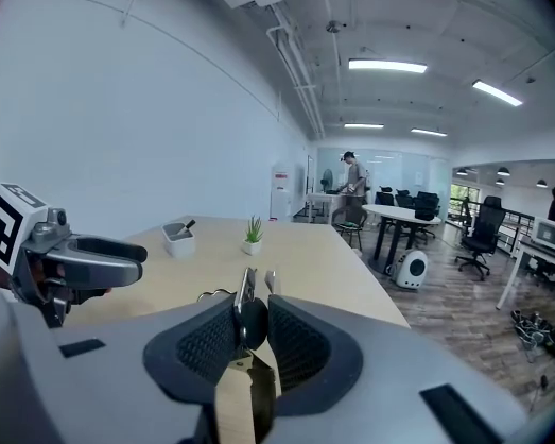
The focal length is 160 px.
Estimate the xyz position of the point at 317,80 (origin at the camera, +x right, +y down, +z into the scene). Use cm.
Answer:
(116.7, -364.1, 332.1)

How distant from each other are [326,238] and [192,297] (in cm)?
62.3

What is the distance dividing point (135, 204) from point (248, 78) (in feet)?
6.84

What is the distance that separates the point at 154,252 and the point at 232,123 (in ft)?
5.15

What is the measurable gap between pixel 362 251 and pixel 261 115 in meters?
2.65

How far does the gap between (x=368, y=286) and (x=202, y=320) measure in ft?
1.50

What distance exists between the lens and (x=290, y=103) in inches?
128.39

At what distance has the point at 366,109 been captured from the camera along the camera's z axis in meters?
4.33

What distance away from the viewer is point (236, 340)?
0.09 meters

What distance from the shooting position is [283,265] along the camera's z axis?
500 mm

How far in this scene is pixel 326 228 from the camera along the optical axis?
91.6cm

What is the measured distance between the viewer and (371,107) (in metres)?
4.19

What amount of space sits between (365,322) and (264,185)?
97.99 inches

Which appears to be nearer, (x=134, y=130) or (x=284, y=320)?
(x=284, y=320)

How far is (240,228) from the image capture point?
840mm

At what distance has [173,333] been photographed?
50 millimetres

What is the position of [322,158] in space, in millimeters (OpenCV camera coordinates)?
(1527, -2096, 5136)

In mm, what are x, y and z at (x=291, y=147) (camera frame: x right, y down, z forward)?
(356, -1761, 3585)

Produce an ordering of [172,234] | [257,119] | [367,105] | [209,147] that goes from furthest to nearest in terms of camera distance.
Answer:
1. [367,105]
2. [257,119]
3. [209,147]
4. [172,234]

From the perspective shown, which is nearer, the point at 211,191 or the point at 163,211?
the point at 163,211

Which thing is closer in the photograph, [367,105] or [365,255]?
[365,255]

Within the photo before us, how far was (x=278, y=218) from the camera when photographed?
9.201 ft

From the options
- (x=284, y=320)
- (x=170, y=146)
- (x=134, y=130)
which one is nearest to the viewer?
(x=284, y=320)
